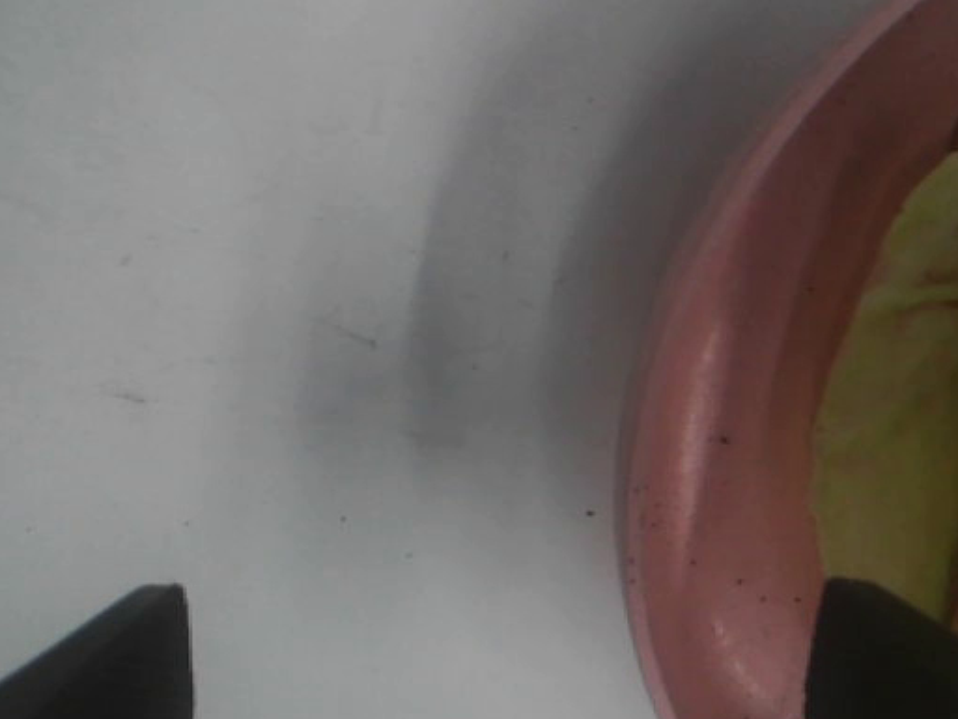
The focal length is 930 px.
- fingertip distance (the round pink plate at x=706, y=484): 88 mm.
- the sandwich at x=897, y=368 lateral side vs the fingertips: Right.
- the sandwich at x=897, y=368 vert. offset from the gripper axis, wrist cam: 18 mm up.
- forward reach from the jaw tips to the sandwich at x=897, y=368: 60 mm.
